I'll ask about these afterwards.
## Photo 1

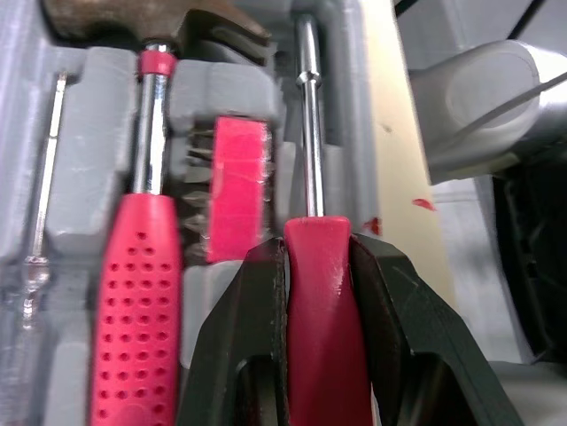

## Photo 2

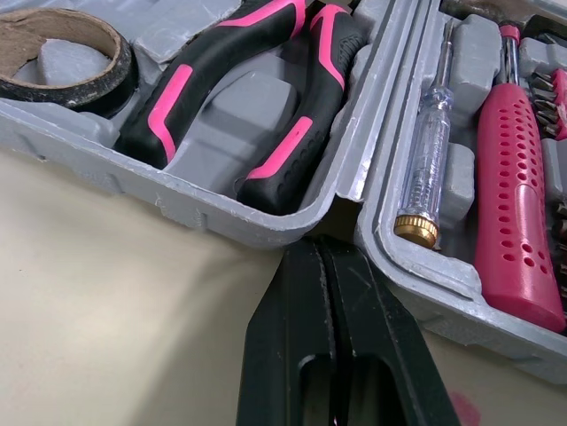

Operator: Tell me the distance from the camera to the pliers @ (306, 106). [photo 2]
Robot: 10.2 centimetres
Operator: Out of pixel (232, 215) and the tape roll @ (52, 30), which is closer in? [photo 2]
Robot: pixel (232, 215)
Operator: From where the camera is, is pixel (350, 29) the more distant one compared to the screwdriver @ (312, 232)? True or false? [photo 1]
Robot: true
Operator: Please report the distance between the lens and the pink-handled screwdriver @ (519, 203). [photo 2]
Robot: 9.9 centimetres
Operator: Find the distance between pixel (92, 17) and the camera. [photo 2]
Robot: 10.1 centimetres
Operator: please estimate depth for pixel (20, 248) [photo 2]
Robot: 8.8 centimetres
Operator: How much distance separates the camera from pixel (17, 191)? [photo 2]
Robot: 9.4 centimetres
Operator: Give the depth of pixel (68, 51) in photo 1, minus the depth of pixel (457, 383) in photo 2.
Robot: 2.1 centimetres
